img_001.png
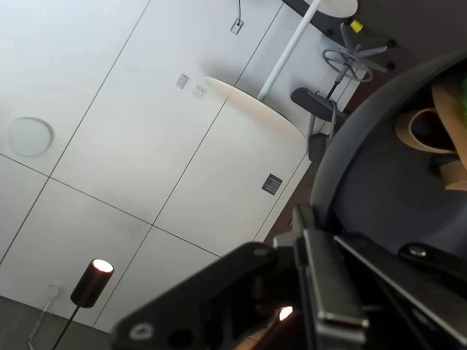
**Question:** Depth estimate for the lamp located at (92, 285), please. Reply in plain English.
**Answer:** The depth is 194 centimetres.

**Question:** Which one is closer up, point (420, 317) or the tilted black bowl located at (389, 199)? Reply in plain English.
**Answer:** Point (420, 317).

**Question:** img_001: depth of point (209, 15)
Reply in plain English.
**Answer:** Point (209, 15) sits about 314 centimetres away.

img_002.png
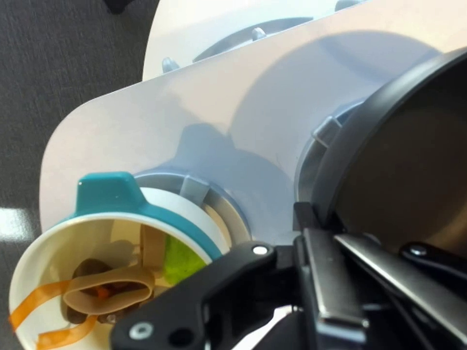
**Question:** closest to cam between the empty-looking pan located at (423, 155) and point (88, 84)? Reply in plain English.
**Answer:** The empty-looking pan located at (423, 155) sits closer.

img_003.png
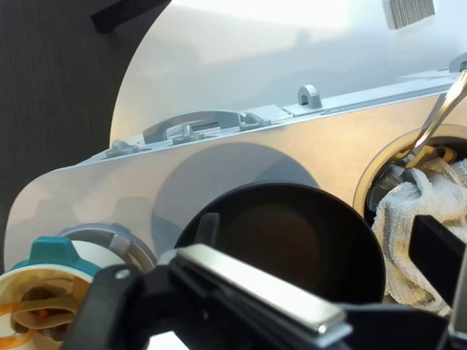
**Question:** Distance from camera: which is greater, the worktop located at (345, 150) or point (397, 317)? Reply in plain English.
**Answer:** The worktop located at (345, 150) is more distant.

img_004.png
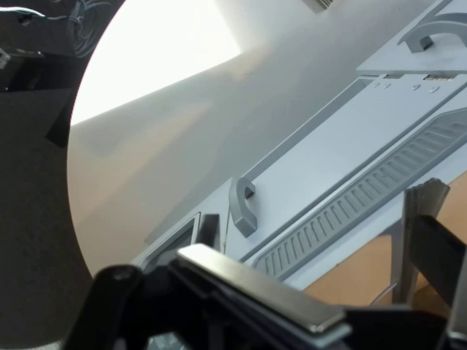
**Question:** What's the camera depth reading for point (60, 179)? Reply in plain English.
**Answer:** Roughly 146 centimetres.

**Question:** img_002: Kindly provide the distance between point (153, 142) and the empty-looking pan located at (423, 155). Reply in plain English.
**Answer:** ~18 centimetres

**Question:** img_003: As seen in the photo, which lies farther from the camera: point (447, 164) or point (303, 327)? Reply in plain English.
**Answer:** Point (447, 164).

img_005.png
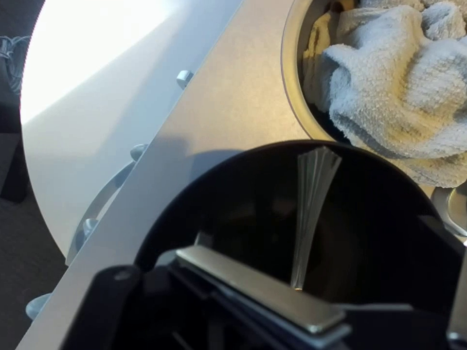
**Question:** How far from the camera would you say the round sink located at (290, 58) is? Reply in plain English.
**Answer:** Its depth is about 25 centimetres.

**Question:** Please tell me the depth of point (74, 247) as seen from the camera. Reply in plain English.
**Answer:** Approximately 36 centimetres.

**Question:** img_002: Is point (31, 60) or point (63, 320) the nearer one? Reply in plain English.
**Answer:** It looks like point (63, 320) is nearer.

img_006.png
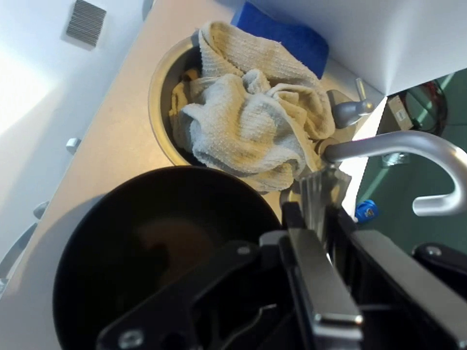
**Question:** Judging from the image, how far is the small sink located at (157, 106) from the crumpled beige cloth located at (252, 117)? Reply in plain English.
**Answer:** About 9 centimetres apart.

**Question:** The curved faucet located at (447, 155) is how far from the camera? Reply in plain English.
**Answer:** The camera is 28 centimetres from the curved faucet located at (447, 155).

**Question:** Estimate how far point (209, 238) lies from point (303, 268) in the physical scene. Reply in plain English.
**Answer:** Roughly 22 centimetres in a straight line.

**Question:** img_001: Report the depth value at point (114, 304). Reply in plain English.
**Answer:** The depth is 317 centimetres.

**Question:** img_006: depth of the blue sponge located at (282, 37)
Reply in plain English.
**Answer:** The camera is 37 centimetres from the blue sponge located at (282, 37).

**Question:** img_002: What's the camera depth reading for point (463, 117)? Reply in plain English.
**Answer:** Looks like 19 centimetres.

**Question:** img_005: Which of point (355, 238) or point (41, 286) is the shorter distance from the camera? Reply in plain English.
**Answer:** Point (355, 238) is closer.

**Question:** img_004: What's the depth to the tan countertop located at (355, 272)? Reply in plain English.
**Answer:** Roughly 18 centimetres from the viewpoint.

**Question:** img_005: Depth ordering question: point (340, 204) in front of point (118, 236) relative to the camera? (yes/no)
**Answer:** yes

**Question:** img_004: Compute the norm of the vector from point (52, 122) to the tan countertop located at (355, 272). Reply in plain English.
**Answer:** Roughly 144 centimetres in a straight line.

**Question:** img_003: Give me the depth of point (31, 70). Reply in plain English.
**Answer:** 153 centimetres, roughly.

